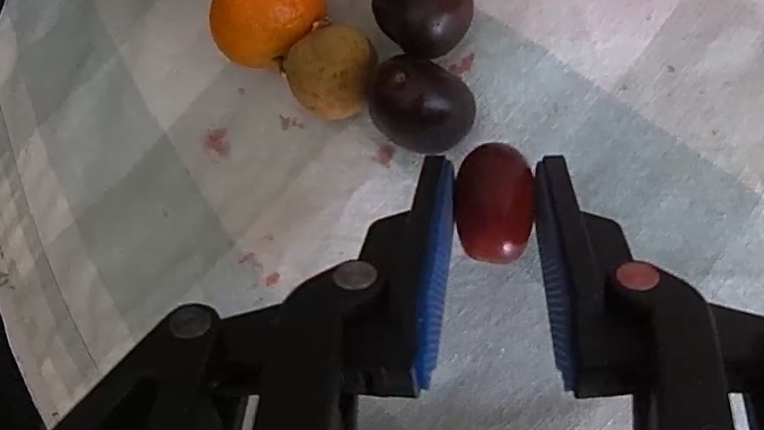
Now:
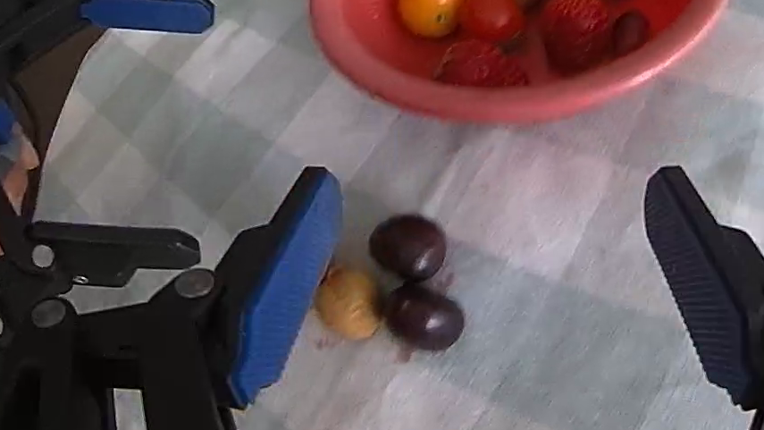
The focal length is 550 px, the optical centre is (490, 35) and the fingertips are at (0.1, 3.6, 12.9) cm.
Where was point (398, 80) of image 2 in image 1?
out of view
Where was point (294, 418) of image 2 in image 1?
[232, 215]
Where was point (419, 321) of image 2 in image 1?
[414, 99]
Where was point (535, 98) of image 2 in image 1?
out of view
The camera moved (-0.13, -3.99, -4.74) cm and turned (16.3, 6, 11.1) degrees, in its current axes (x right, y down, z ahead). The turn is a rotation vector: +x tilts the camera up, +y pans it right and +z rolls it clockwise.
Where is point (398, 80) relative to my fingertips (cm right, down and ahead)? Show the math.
In image 1: out of view, so can't triangulate
Estimated depth ≈ 19.7 cm
Right of the camera = (x - centre x) · depth / focal length = (398 - 490) · 19.7 / 550 = -3.3 cm
Down from the camera = (y - centre y) · depth / focal length = (80 - 35) · 19.7 / 550 = 1.6 cm
From the fingertips = (right, down, depth) - fingertips = (-3.3, 1.6, 19.7) - (0.1, 3.6, 12.9) = (-3.4, -2.0, 6.8) cm
Would closing now pinch that exact spot? no
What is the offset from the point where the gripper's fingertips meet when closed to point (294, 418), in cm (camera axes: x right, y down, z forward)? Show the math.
In image 1: (232, 215)
Lens distortion: too large to triangulate
Estimated depth ≈ 16.6 cm
Right of the camera ≈ -7.7 cm
Down from the camera ≈ 15.0 cm
From the fingertips = (right, down, depth) - fingertips = (-7.7, 15.0, 16.6) - (0.1, 3.6, 12.9) = (-7.8, 11.4, 3.7) cm
Would closing now pinch that exact spot? no
